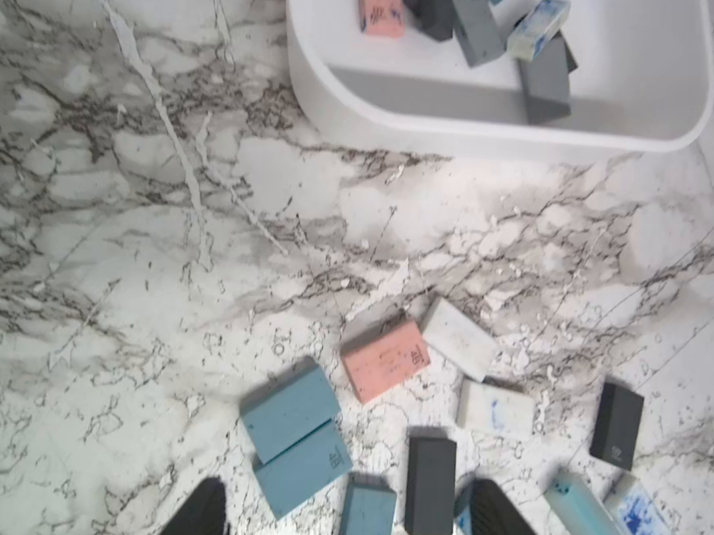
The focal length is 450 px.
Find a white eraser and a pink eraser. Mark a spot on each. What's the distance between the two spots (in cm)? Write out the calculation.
White eraser: pixel (452, 333), depth ≈ 24.3 cm
Pink eraser: pixel (389, 360), depth ≈ 23.1 cm
Difference in the image plane ≈ 3.7 cm
Depth difference = 24.3 − 23.1 = 1.2 cm
Total distance = √(difference in the image plane² + depth difference²) = √(3.7² + 1.2²) = 3.9 cm
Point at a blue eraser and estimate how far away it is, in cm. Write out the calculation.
Pixel: (301, 404)
Edge pixels: (251, 438), (331, 388)
Apparent span = √((331 − 251)² + (438 − 388)²) = 94 px
Physical span ≈ 4.3 cm
Distance from the camera = focal length × physical span / apparent span = 450 × 4.3 / 94 = 20.6 cm
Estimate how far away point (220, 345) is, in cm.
21.6
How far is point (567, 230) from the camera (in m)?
0.285
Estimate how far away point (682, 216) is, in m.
0.316
